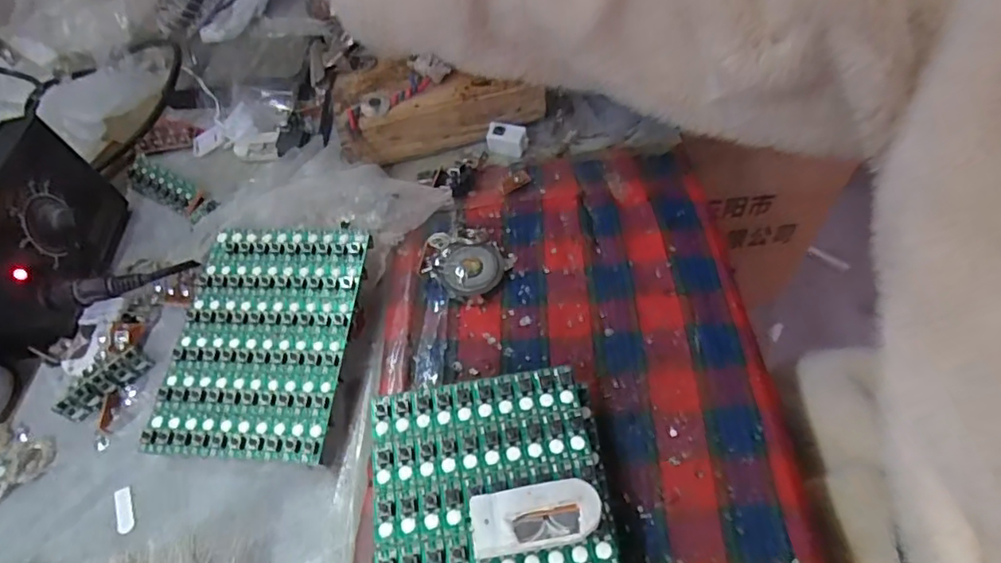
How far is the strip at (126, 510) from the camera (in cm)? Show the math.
Endpoints: (123, 487), (127, 534)
Physical size ≈ 2.3 cm
Apparent size = √((127 - 123)² + (534 - 487)²) = 47 px
Focal length ≈ 570 px
Distance from the camera = focal length · physical size / apparent size = 570 · 2.3 / 47 = 27.9 cm
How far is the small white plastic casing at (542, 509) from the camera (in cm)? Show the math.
Endpoints: (471, 529), (601, 506)
Physical size ≈ 5.3 cm
Apparent size = √((601 - 471)² + (529 - 506)²) = 132 px
Distance from the camera = focal length · physical size / apparent size = 570 · 5.3 / 132 = 22.9 cm
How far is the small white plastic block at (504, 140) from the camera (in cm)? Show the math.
Endpoints: (485, 139), (528, 139)
Physical size ≈ 3.0 cm
Apparent size = 528 - 485 = 43 px
Distance from the camera = focal length · physical size / apparent size = 570 · 3.0 / 43 = 39.8 cm
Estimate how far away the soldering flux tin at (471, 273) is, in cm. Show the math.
Endpoints: (437, 269), (505, 269)
Physical size ≈ 4.0 cm
Apparent size = 505 - 437 = 68 px
Distance from the camera = focal length · physical size / apparent size = 570 · 4.0 / 68 = 33.5 cm
